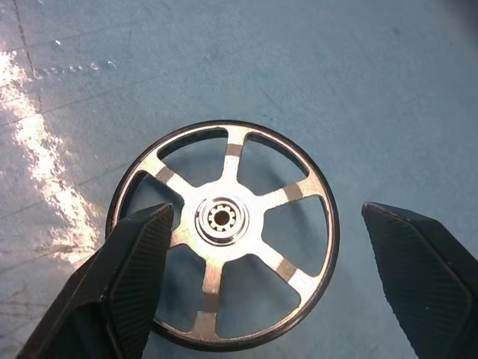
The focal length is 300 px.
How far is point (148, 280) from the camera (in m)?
0.076
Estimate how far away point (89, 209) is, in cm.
12.3
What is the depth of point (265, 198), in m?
0.105
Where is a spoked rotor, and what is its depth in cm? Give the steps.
Location: (222, 234)
Edge pixels: (177, 130), (279, 334)
Size in pixels = √((279 - 177)² + (334 - 130)²) = 228 px
Physical size ≈ 8.1 cm
Distance from the camera = focal length × physical size / size in pixels = 300 × 8.1 / 228 = 10.7 cm
